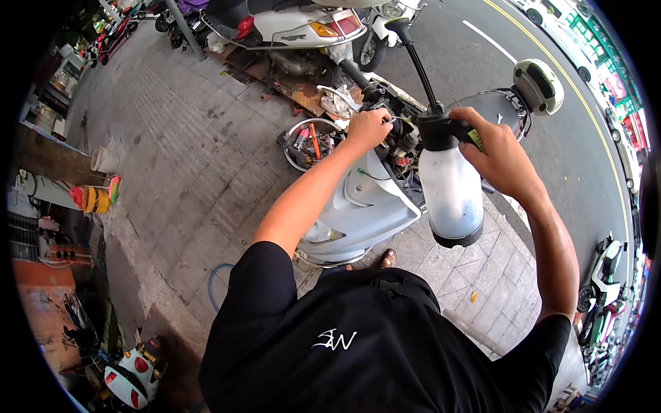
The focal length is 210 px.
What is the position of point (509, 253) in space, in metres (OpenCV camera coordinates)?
(1.773, 0.482, 1.543)

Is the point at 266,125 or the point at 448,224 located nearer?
the point at 448,224

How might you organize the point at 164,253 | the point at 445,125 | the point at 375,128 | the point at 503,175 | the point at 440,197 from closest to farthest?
the point at 503,175 < the point at 445,125 < the point at 440,197 < the point at 375,128 < the point at 164,253

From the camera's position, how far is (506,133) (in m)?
0.183

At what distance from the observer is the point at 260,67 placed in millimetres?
1367

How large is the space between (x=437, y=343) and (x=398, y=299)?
0.124 metres

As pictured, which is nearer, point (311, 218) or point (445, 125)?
point (445, 125)

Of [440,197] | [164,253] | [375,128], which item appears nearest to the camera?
[440,197]

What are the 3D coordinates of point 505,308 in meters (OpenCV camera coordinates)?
(1.690, 1.010, 1.377)

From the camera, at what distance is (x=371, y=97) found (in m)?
0.488

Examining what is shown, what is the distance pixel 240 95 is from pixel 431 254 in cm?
201.7

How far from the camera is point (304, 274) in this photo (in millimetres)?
1344

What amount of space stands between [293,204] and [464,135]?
28.7 cm

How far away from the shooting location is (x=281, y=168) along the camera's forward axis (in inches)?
60.49

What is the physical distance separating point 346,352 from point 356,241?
58.1 cm

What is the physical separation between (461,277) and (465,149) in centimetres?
158.6

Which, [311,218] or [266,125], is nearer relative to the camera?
[311,218]

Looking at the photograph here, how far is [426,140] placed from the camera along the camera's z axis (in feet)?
1.062

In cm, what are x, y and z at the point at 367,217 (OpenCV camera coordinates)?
(10.9, 3.7, 66.8)

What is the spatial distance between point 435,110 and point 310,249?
0.722 m

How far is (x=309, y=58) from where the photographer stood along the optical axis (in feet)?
3.748

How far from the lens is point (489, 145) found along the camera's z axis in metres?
0.195

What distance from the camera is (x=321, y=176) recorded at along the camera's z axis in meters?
0.375
